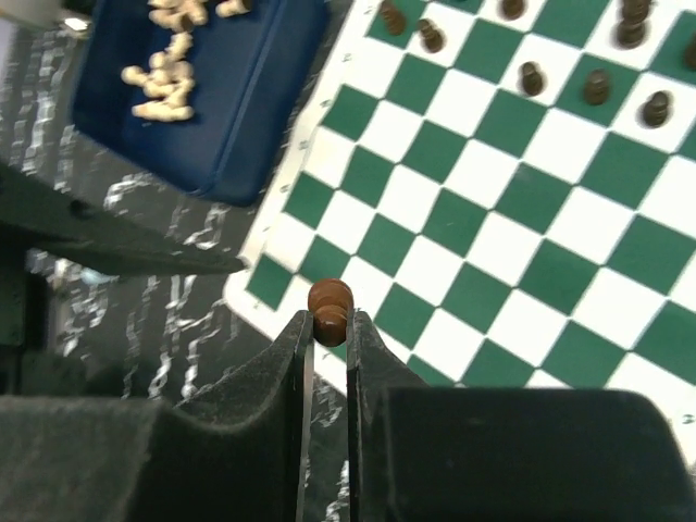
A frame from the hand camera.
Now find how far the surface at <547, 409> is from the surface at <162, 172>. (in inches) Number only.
17.3

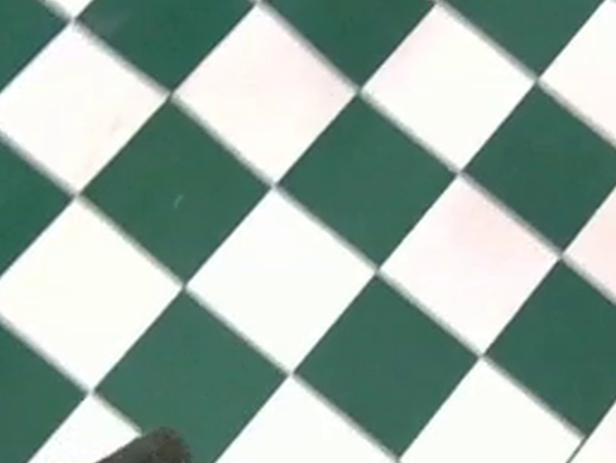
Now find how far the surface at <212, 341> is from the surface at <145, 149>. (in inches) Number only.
2.2

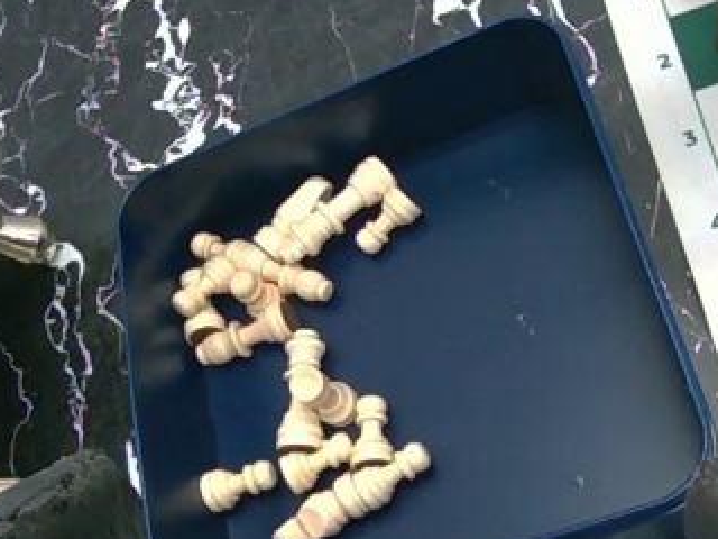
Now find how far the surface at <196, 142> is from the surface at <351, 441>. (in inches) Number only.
6.9

